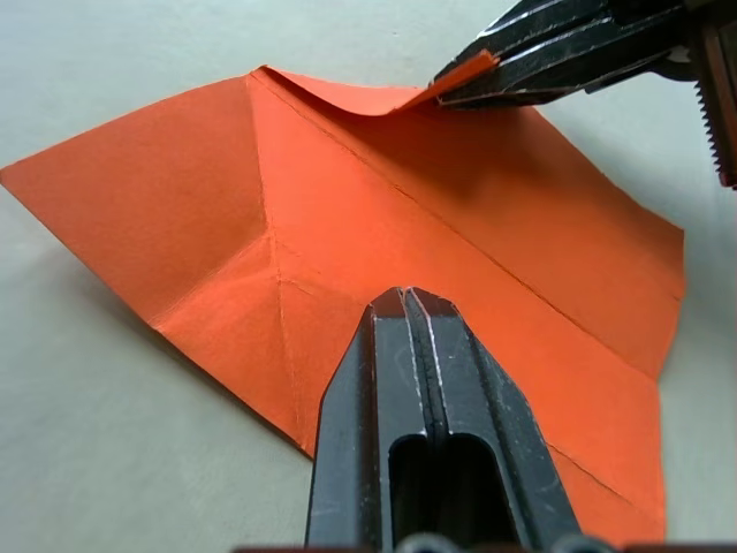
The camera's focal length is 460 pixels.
what depth is the point at (133, 143) at
Reply in plain English.
=> About 9.1 centimeters.
i need the depth for the point at (75, 356)
Reply in plain English.
=> That's 8.0 centimeters.
How much farther into the scene does the point at (232, 31) lie than the point at (66, 232)? Reply in plain English.
=> 5.2 centimeters behind.
Estimate how far the point at (75, 356) lies from the point at (615, 360) in the physical scene. Reply in plain English.
=> I'd say 13.1 centimeters.
From where this photo was taken, how far away is the point at (317, 237)? Reply in plain English.
=> Depth: 10.3 centimeters.
At what distance from the camera does the point at (411, 183) appear? Reply in plain English.
=> The depth is 12.4 centimeters.
